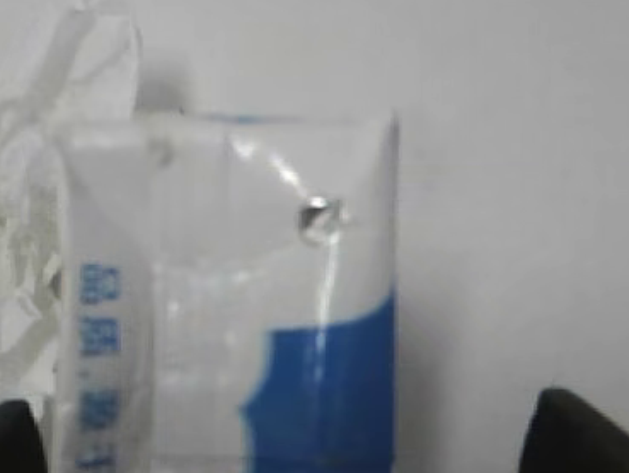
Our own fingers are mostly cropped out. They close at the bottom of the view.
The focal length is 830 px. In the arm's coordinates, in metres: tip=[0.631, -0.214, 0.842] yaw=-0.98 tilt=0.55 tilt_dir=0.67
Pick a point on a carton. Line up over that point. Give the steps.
Carton: at (232, 444)
Where the gripper would land: (288, 467)
Offset right in the image ≈ -0.003 m
Offset up in the image ≈ 0.006 m
Image right, in the arm's axes = (cos(yaw), sin(yaw)) = (cos(-0.98), sin(-0.98)) = (0.557, -0.830)
Image up, in the arm's axes = (-sin(yaw), cos(yaw)) = (0.830, 0.557)
Move = offset right × image right + offset up × image up = -0.003 × (0.557, -0.830) + 0.006 × (0.830, 0.557) = (0.003, 0.006) m
Target = tip + move = (0.631, -0.214) + (0.003, 0.006) = (0.634, -0.208) m
Length of the move = √(0.003² + 0.006²) = 0.007 m
Lined up to begin with (within 0.02 m)? 0.007 < 0.02, so yes
